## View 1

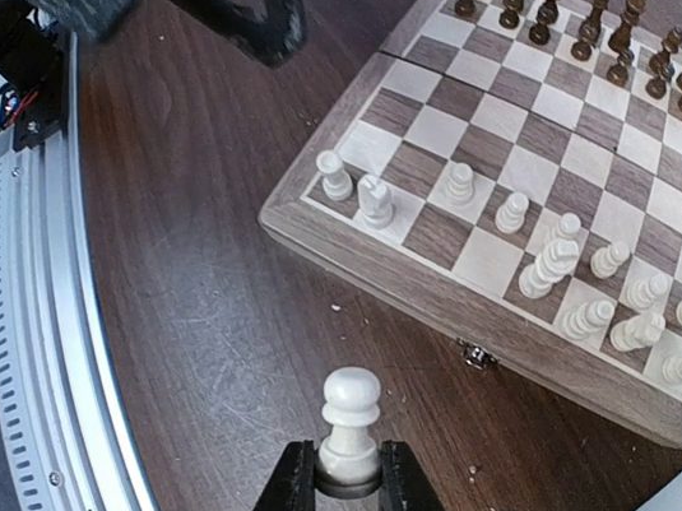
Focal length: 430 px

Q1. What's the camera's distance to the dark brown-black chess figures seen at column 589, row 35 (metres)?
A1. 0.230 m

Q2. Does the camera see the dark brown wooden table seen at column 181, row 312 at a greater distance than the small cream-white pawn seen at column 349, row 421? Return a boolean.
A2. true

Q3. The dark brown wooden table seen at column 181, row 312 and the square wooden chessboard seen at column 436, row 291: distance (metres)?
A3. 0.157 m

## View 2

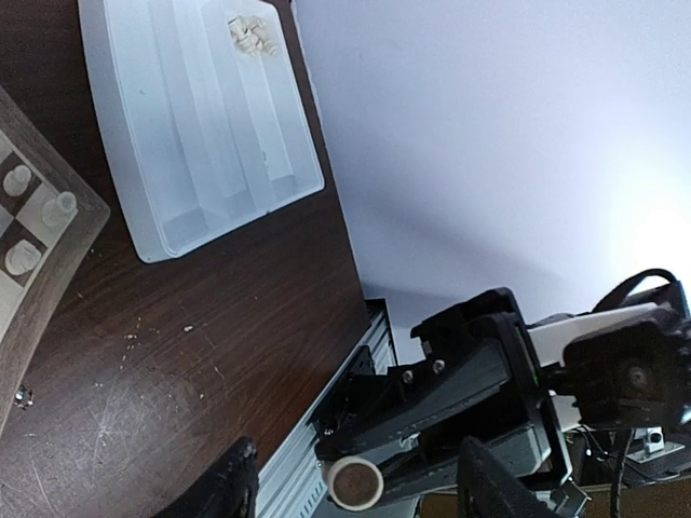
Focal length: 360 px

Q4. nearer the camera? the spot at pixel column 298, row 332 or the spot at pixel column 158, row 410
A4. the spot at pixel column 158, row 410

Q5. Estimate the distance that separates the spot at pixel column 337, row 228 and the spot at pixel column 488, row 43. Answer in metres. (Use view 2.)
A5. 0.402 m

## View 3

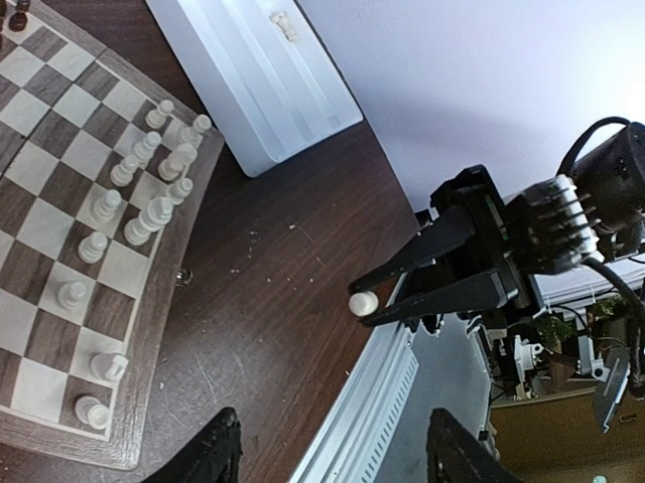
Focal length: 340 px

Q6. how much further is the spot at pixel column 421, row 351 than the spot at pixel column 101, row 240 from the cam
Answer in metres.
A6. 0.390 m

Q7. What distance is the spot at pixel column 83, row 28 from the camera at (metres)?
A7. 0.210 m

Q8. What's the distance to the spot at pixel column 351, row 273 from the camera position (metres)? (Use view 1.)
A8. 0.232 m

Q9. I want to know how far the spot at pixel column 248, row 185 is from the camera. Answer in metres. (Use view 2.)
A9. 0.390 m

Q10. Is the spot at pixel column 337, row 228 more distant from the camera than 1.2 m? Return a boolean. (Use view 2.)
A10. false

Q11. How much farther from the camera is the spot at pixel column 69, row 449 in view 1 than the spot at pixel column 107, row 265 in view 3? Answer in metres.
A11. 0.053 m

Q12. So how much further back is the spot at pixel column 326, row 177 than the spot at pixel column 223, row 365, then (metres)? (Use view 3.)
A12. 0.203 m

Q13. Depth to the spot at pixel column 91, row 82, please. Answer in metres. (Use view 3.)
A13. 0.193 m

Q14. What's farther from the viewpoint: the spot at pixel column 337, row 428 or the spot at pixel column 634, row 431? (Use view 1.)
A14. the spot at pixel column 634, row 431

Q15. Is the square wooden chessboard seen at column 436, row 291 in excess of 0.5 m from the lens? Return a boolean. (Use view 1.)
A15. false

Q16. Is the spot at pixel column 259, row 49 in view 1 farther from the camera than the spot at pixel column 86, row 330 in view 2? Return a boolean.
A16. false

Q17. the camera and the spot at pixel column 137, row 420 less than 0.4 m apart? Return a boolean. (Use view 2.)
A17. true

